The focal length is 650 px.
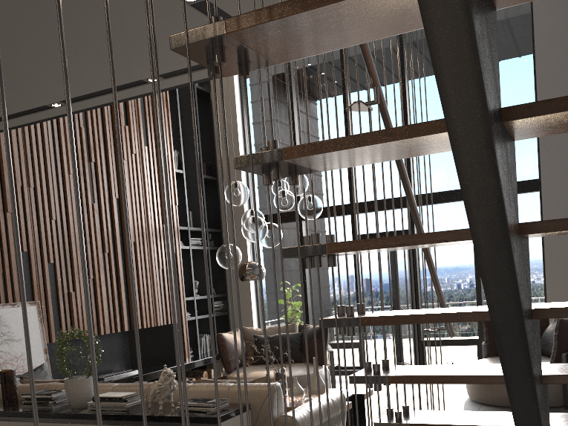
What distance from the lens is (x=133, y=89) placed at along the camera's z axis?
3.99m

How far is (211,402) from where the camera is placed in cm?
382

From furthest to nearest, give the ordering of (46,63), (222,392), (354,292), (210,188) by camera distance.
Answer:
(210,188), (354,292), (222,392), (46,63)

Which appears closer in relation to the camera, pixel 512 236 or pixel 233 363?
pixel 512 236

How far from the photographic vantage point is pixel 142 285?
26.8 ft

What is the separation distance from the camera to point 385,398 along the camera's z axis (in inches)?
292

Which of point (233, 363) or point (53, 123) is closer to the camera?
point (53, 123)

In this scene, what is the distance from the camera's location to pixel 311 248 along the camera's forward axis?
1.81m

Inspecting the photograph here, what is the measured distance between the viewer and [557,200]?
8.44 m

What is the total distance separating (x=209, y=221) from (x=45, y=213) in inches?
155

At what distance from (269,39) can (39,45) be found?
2118 mm

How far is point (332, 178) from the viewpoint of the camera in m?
2.18

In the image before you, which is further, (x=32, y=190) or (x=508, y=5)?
(x=32, y=190)

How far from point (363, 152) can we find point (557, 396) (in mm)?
5631

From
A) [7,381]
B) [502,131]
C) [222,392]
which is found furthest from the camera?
[7,381]

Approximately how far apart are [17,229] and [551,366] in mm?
1831

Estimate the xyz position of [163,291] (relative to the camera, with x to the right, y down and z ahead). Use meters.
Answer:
(-1.60, 1.03, 8.57)

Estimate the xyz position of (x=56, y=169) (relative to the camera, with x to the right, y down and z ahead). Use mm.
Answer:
(-2453, -457, 7127)

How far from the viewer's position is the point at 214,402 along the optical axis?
150 inches

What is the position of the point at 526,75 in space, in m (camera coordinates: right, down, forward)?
(3.14, -1.74, 8.99)

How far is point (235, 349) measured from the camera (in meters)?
1.48

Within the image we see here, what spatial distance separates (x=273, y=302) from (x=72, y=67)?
23.6 ft

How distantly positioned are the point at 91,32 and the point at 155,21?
0.31 m
